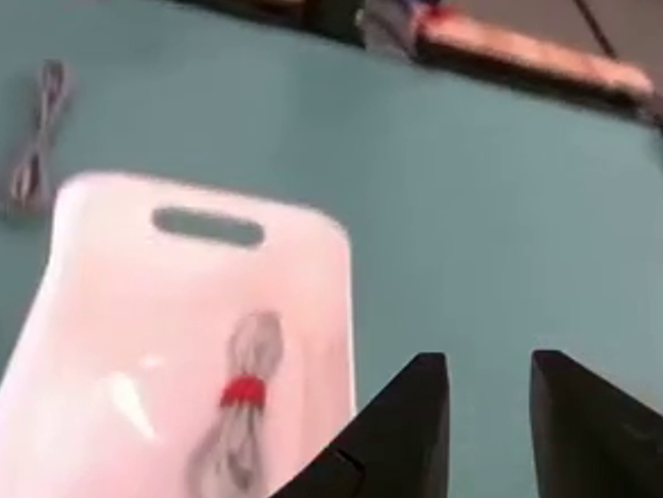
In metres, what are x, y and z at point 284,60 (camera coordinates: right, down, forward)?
(-0.037, -0.160, 0.640)

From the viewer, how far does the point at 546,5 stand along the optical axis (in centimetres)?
307.2

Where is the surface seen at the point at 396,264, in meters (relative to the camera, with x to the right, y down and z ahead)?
(0.044, 0.011, 0.486)

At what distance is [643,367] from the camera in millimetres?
465

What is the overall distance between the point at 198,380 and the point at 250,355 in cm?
2.8

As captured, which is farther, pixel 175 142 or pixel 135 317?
pixel 175 142

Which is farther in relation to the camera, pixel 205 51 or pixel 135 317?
pixel 205 51

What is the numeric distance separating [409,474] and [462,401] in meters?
0.36

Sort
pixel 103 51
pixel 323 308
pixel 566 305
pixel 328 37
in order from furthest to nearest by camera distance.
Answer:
pixel 328 37 → pixel 103 51 → pixel 566 305 → pixel 323 308

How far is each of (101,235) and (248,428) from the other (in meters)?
0.12

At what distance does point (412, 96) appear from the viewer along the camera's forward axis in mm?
647

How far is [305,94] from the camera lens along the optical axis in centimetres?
61.0

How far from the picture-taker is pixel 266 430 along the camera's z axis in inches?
14.26

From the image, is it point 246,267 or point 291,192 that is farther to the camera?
point 291,192

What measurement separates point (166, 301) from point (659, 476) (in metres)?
0.36

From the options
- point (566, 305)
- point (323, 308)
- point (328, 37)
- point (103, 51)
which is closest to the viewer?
point (323, 308)

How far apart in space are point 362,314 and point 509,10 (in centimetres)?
276.8

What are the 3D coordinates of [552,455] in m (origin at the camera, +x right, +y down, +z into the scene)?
(0.028, 0.026, 0.088)

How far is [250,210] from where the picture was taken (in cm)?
38.3

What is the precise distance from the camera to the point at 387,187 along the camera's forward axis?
54.6 cm

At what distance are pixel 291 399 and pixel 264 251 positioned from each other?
0.08m

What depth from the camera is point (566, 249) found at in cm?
54.0

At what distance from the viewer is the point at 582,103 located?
72.0cm
